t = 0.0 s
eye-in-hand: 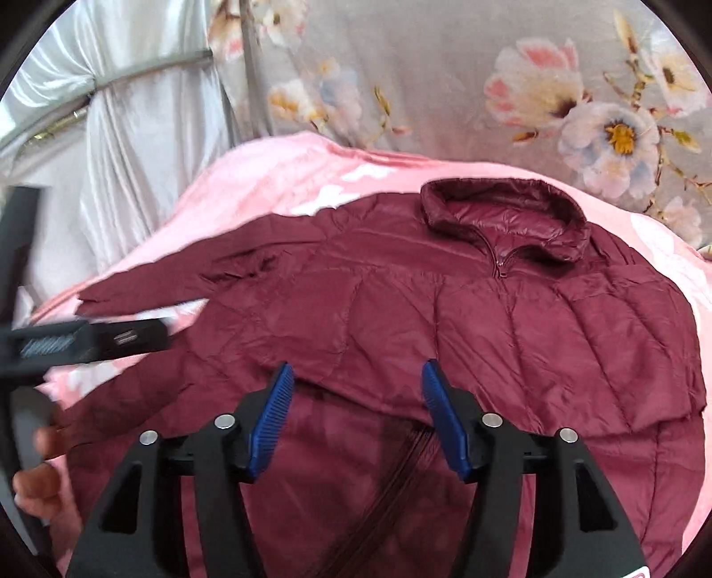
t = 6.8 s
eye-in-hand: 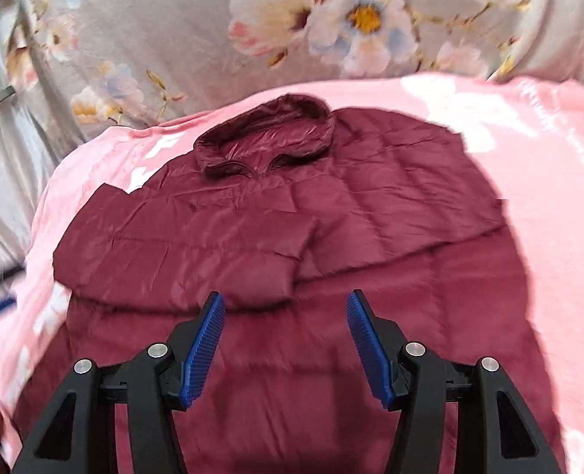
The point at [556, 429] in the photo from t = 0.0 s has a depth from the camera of 0.119 metres.
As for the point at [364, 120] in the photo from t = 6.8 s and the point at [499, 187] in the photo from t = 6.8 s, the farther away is the point at [364, 120] in the photo from t = 6.8 s.
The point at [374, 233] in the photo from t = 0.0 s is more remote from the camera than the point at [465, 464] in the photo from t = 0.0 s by 0.264 metres.
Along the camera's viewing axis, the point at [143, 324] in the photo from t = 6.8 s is 0.212 metres out.
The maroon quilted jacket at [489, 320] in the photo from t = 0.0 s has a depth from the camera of 0.204 metres.
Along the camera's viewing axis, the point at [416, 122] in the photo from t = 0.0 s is 0.466 metres out.
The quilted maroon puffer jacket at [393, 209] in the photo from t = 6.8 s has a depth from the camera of 0.217 metres.
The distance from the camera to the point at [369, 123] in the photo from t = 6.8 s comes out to 0.325 metres.
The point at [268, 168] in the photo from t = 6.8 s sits 0.346 metres from the camera.
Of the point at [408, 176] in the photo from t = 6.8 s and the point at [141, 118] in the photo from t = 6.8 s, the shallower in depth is the point at [408, 176] in the photo from t = 6.8 s.
